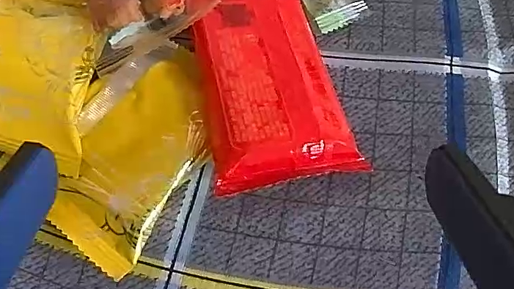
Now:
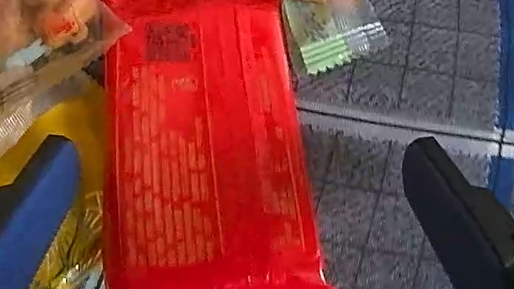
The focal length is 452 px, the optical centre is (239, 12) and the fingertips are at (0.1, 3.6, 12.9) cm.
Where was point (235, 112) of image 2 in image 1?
[285, 54]
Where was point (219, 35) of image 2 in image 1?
[266, 11]
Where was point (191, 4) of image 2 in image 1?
out of view
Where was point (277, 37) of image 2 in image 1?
[301, 12]
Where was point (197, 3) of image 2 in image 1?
out of view
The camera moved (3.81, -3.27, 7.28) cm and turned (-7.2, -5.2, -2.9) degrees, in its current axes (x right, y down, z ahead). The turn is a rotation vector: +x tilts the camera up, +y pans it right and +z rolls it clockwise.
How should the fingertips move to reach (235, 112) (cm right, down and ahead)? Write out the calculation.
In image 1: (285, 54)
Lens distortion: small
Corrected for the turn = (285, 54) rotated by (7.2, 5.2, 2.9) degrees = (326, 1)
Disparity in y = 1 - 112 = -111 px
Pixels from centre = 1 - 12 = -11 px
Depth = (focal length · move down - pixels from centre · move ahead) / disparity = (452 · (-3.27) - (-11) · 7.28) / (-111) = (-1478.04 - (-80.08)) / (-111) = -1397.96 / (-111) = 12.6 cm
Right of the camera = (x - centre x) · depth / focal length = (235 - 239) · 12.6 / 452 = -0.1 cm
Down from the camera = (y - centre y) · depth / focal length = (112 - 12) · 12.6 / 452 = 2.8 cm
Offset = (right, down, depth) - fingertips = (-0.1, 2.8, 12.6) - (0.1, 3.6, 12.9) = (-0.2, -0.8, -0.3) cm
Between the fingers? yes
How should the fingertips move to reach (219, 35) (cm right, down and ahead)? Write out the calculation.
In image 1: (266, 11)
Lens distortion: small
Corrected for the turn = (266, 11) rotated by (7.2, 5.2, 2.9) degrees = (309, -44)
Disparity in x = 309 - 219 = 90 px
Pixels from centre = 309 - 239 = 70 px
Depth = (focal length · move right - pixels from centre · move ahead) / disparity = (452 · 3.81 - 70 · 7.28) / 90 = (1722.12 - 509.6) / 90 = 1212.52 / 90 = 13.5 cm
Right of the camera = (x - centre x) · depth / focal length = (219 - 239) · 13.5 / 452 = -0.6 cm
Down from the camera = (y - centre y) · depth / focal length = (35 - 12) · 13.5 / 452 = 0.7 cm
Offset = (right, down, depth) - fingertips = (-0.6, 0.7, 13.5) - (0.1, 3.6, 12.9) = (-0.7, -2.9, 0.6) cm
Between the fingers? no
